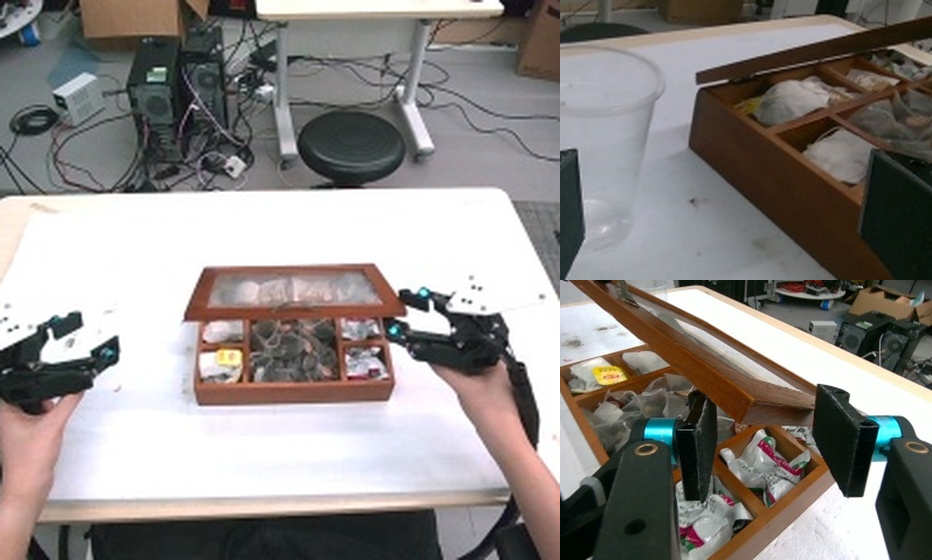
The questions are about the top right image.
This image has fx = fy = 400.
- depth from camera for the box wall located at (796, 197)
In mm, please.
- 237 mm.
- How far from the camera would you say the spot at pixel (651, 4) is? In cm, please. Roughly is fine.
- 288 cm.
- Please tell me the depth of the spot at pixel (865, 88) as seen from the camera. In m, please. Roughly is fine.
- 0.34 m.
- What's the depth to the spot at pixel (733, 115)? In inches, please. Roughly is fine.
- 10 in.
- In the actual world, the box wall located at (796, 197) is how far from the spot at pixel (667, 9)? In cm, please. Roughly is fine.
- 270 cm.
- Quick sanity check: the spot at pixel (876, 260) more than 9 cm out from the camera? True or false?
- True.
